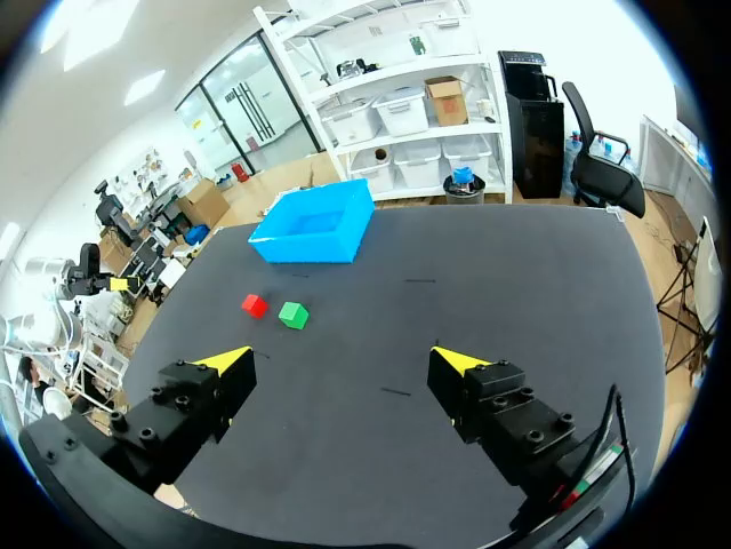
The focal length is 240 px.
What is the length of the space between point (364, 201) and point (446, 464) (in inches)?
17.10

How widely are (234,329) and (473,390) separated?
0.440 meters

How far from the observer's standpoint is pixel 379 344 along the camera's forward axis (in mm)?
294

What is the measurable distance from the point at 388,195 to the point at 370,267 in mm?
1342

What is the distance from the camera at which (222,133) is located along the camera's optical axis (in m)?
3.465

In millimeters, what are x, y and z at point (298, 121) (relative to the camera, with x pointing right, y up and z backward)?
(-817, 2229, -3163)

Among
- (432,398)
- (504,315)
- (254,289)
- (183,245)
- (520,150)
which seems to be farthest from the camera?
(183,245)

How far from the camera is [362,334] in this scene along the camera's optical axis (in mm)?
315

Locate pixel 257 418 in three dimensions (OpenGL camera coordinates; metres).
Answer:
(-0.133, -0.212, -0.273)

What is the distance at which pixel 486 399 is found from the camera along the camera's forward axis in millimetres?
62

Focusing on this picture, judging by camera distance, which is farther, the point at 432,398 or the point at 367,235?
the point at 367,235

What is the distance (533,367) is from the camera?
191 millimetres

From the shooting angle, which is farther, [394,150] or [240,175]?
[240,175]

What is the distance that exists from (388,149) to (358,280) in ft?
4.244

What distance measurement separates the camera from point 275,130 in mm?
3349

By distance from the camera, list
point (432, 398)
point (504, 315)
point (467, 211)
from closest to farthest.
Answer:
point (432, 398)
point (504, 315)
point (467, 211)

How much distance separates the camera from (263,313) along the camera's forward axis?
0.411m

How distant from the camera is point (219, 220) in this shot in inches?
123.31

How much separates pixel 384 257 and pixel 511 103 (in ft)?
5.102

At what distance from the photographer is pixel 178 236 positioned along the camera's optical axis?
10.632 feet

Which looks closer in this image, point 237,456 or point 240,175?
point 237,456

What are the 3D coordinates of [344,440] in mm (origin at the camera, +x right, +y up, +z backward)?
(-9, -196, -222)

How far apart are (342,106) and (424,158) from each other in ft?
2.090
